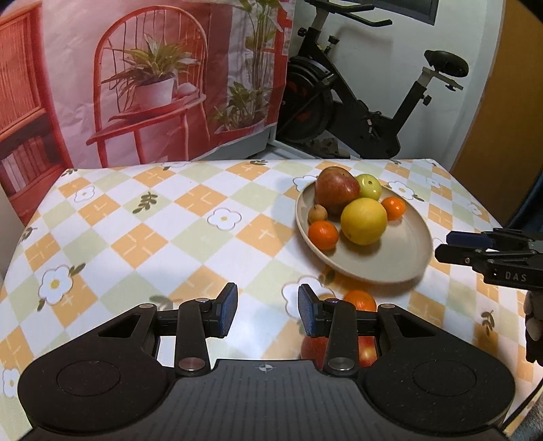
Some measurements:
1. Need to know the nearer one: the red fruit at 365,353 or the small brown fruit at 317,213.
The red fruit.
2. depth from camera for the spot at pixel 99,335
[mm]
Around 68 mm.
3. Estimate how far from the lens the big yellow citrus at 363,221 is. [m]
Around 0.276 m.
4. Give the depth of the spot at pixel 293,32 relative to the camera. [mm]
Around 1027 mm.
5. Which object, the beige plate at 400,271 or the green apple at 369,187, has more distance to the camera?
The green apple.
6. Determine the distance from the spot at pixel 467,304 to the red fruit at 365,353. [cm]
Around 22.1 cm.
